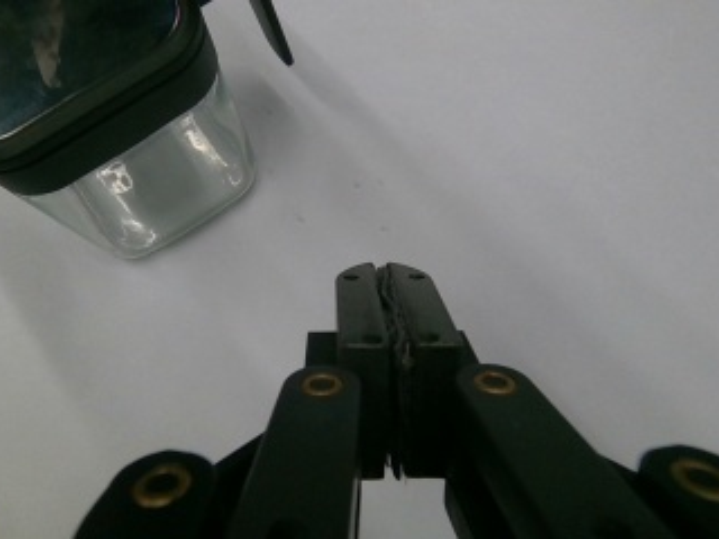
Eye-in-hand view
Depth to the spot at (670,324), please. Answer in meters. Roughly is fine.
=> 0.19 meters.
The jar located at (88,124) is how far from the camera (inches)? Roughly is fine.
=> 5 inches.
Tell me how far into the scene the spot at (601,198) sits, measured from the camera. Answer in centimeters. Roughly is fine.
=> 21 centimeters.
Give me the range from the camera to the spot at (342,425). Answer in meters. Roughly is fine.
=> 0.06 meters.
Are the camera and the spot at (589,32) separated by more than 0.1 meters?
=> Yes.
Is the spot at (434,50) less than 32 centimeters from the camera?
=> Yes.
